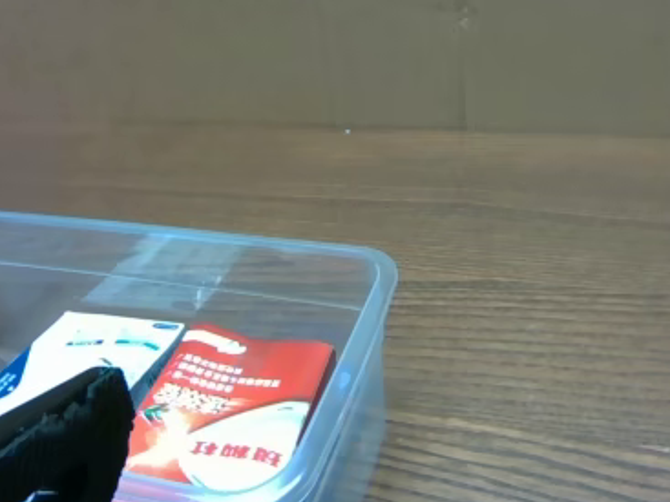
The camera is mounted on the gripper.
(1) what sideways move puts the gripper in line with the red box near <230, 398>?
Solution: Left 7.4 centimeters.
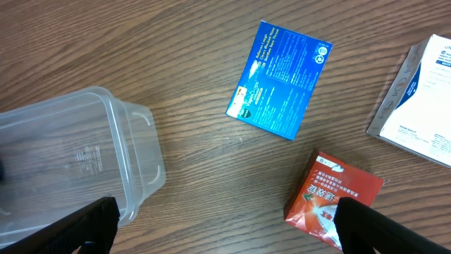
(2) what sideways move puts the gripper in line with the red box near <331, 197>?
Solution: Right 11.4 centimeters.
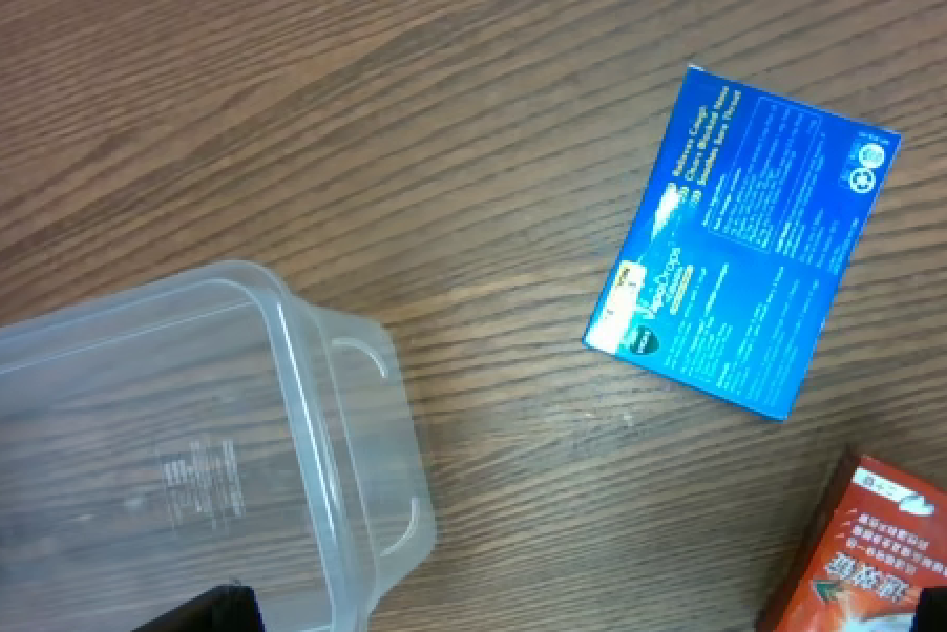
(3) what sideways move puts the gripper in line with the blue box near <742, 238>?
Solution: Right 6.0 centimeters.
